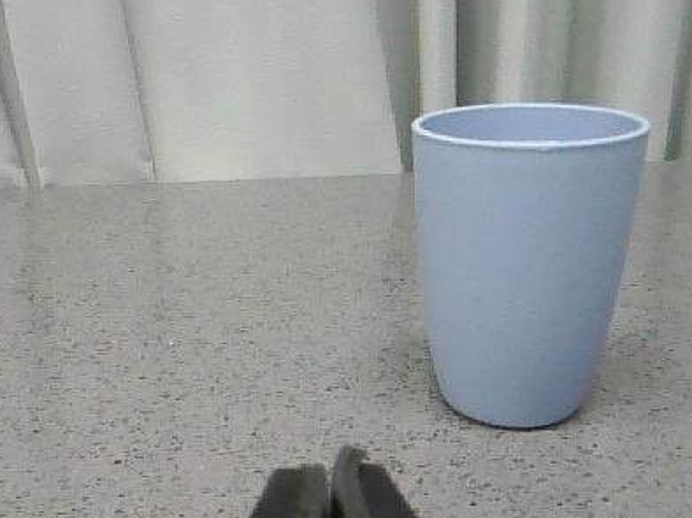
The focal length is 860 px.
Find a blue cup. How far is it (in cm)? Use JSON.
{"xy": [531, 260], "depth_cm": 27.3}
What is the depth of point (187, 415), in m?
0.325
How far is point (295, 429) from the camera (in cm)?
31.4
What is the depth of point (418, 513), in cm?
26.5
